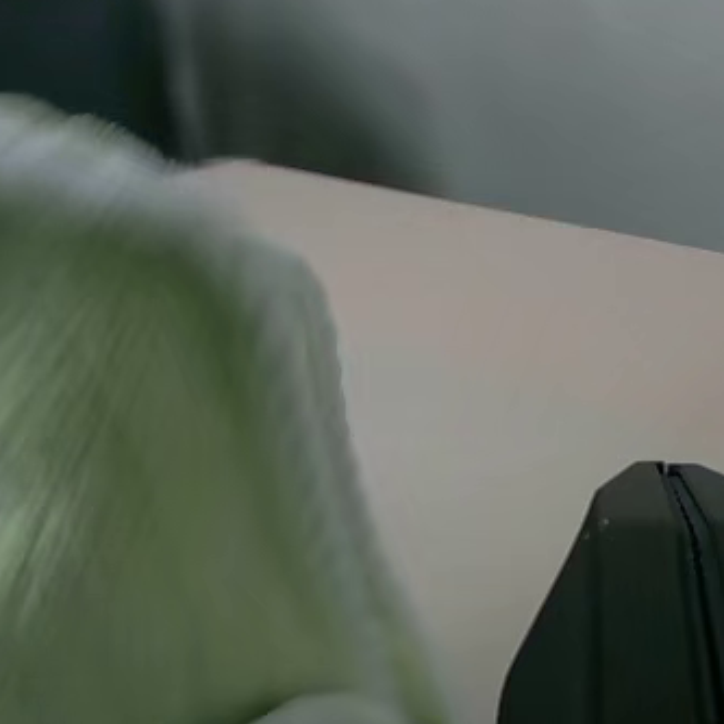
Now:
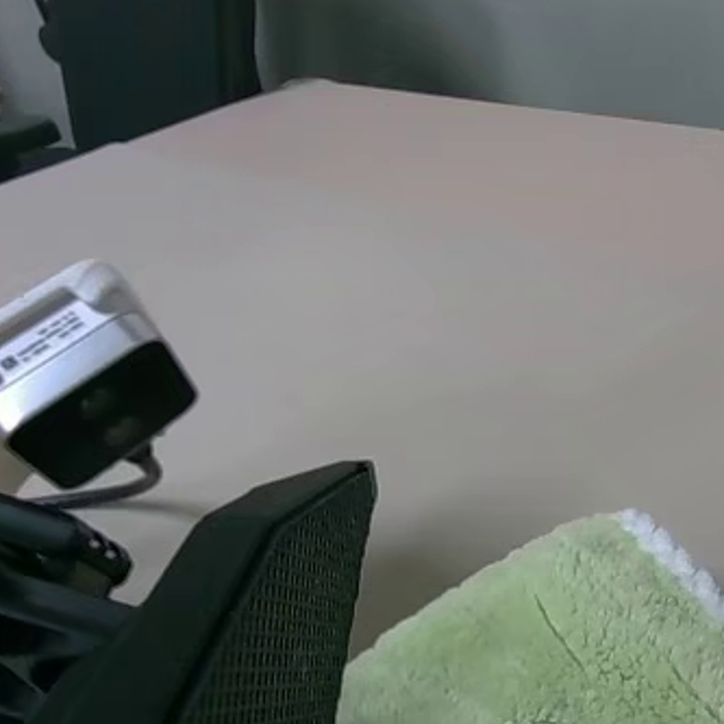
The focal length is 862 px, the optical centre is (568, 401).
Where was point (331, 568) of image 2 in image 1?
on the gripper
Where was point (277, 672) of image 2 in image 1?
on the gripper
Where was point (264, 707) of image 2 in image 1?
on the gripper
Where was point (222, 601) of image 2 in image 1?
on the gripper
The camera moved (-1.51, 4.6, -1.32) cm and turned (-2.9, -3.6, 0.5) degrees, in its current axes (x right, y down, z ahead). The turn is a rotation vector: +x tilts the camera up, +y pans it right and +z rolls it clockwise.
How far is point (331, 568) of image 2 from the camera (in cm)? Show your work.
In image 1: it moves with the camera, so can't triangulate
Estimated depth ≈ 8.9 cm
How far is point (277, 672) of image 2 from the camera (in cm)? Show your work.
In image 1: it moves with the camera, so can't triangulate
Estimated depth ≈ 7.2 cm
